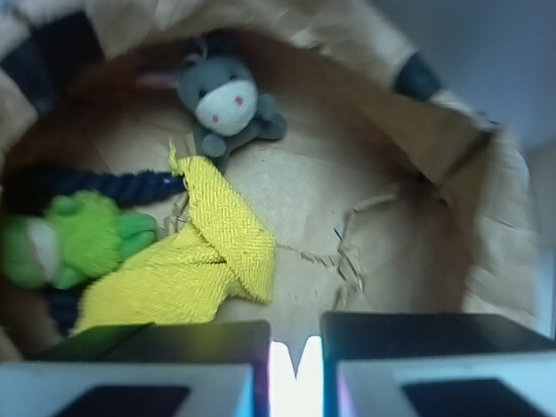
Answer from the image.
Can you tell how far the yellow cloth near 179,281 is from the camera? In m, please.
0.162 m
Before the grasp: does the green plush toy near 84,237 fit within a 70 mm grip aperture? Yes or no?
yes
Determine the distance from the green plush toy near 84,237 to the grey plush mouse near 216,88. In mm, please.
101 mm
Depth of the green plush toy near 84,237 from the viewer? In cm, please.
16.5 cm
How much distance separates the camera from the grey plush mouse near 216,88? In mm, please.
167 mm
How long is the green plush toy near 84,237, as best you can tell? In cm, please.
6.8 cm
